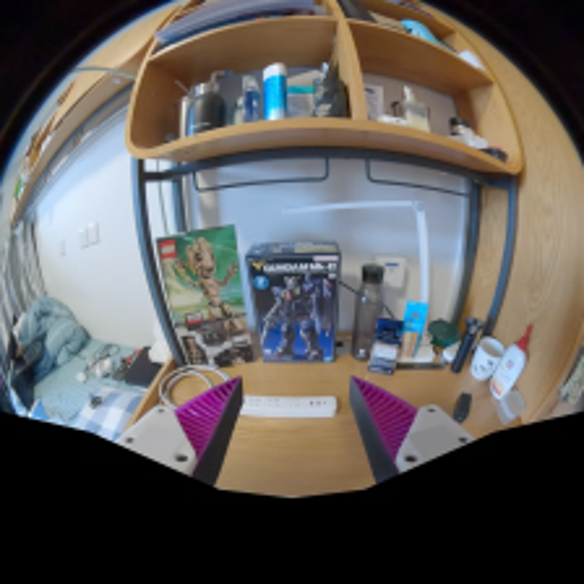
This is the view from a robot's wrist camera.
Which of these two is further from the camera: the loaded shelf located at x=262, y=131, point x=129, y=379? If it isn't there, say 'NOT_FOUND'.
point x=129, y=379
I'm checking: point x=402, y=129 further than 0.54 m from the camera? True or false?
false
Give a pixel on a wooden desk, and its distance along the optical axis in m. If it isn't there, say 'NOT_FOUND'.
x=293, y=457, 0.34 m
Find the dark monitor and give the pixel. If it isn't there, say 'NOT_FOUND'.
NOT_FOUND
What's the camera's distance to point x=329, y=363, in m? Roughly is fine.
0.58
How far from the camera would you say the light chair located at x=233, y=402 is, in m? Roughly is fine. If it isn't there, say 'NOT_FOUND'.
NOT_FOUND
